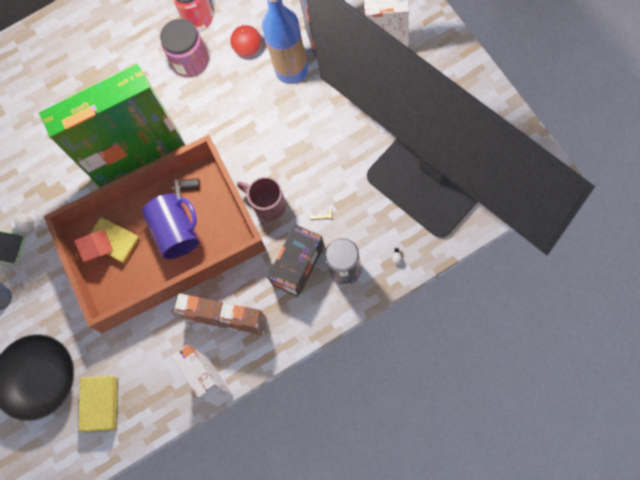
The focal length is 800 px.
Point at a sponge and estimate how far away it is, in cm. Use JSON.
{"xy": [118, 240], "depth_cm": 167.0}
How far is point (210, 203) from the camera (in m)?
1.70
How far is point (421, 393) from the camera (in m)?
2.32
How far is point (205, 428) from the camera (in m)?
2.34
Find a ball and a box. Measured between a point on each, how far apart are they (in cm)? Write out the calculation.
Ball: pixel (24, 223), depth ~ 168.9 cm
Box: pixel (296, 260), depth ~ 157.9 cm
Difference across the image ~ 58.1 cm
Depth difference = 168.9 - 157.9 = 11.0 cm
Straight-line distance = sqrt(difference across the image**2 + depth difference**2) = sqrt(58.1**2 + 11.0**2) = 59.1 cm
